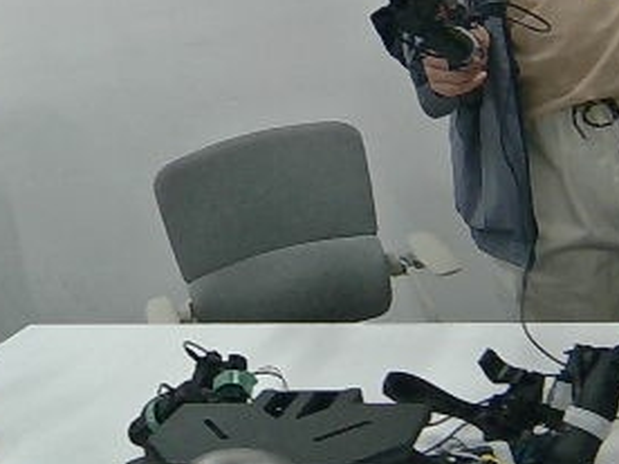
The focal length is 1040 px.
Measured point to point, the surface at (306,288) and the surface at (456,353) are 0.87 m apart.
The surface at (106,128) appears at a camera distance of 3.02 m.
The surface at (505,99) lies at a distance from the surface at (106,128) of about 1.79 m.
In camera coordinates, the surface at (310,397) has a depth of 0.98 m.
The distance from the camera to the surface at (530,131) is 1.48 m.
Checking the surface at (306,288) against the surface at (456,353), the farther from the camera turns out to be the surface at (306,288).
